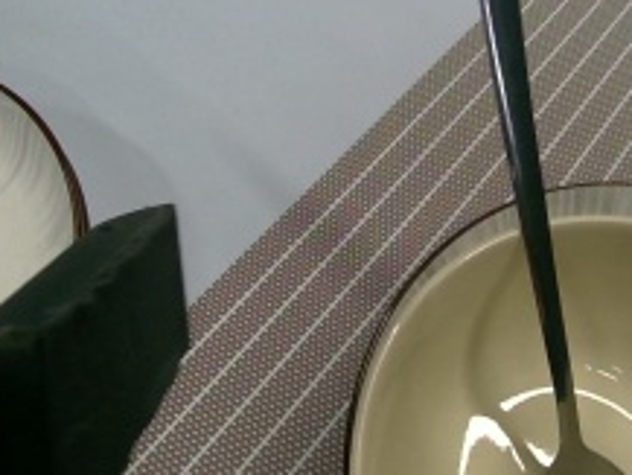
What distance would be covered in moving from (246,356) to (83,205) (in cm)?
7.1

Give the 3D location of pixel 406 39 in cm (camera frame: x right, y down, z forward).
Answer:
(4.1, -9.0, 28.1)

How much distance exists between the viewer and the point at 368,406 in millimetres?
134

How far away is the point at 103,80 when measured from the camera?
275 millimetres

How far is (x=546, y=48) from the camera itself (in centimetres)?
27.6

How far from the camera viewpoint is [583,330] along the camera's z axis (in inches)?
7.16

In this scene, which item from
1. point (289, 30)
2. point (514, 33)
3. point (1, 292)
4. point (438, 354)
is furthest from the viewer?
point (289, 30)

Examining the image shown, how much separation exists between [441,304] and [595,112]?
6.14 inches

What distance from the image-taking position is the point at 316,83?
0.888ft

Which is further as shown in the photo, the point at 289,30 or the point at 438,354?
the point at 289,30

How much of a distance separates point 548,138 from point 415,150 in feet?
0.187

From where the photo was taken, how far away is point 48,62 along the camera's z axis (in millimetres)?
281

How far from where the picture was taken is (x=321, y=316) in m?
0.222

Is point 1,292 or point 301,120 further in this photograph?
point 301,120

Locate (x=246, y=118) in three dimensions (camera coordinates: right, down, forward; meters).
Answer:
(-0.028, -0.049, 0.263)

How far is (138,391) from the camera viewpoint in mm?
83

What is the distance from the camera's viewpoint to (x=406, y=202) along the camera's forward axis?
0.241 metres

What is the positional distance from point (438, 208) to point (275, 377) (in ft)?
0.284

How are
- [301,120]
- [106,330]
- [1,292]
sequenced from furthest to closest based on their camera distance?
[301,120], [1,292], [106,330]

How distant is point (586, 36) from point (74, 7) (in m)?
0.237

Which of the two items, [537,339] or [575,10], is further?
[575,10]

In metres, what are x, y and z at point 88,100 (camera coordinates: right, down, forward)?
(-0.093, -0.057, 0.270)

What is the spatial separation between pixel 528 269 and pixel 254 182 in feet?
0.398
